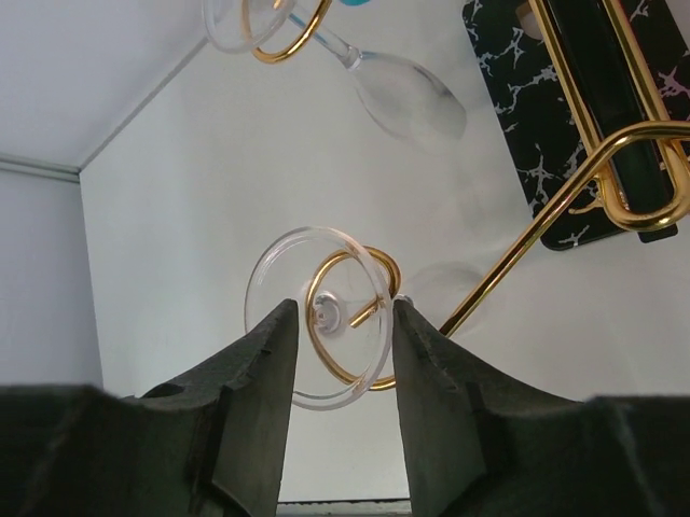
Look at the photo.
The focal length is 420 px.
Q1. How far does point (236, 368) lie from the point of view of this shot?
[A] 56 millimetres
[B] 86 millimetres
A1. B

Q2. From where this photo was taken, how far away is point (595, 99)?
[A] 535 millimetres
[B] 1160 millimetres
[C] 114 millimetres
[D] 246 millimetres
A2. C

Q3. How far away does point (68, 89) sit from the point where this was shot?
[A] 379 millimetres
[B] 742 millimetres
[C] 1451 millimetres
[D] 194 millimetres
A3. B

Q4. What depth does the camera see point (218, 310) at?
[A] 342 millimetres
[B] 639 millimetres
[C] 183 millimetres
[D] 98 millimetres
A4. B

Q5. what is distance of point (618, 343) to the camera
[A] 517 millimetres
[B] 344 millimetres
[C] 152 millimetres
[D] 228 millimetres
A5. B

Q6. Which sits closer to the camera, point (65, 169) or point (386, 242), in this frame?
[A] point (65, 169)
[B] point (386, 242)
A6. B

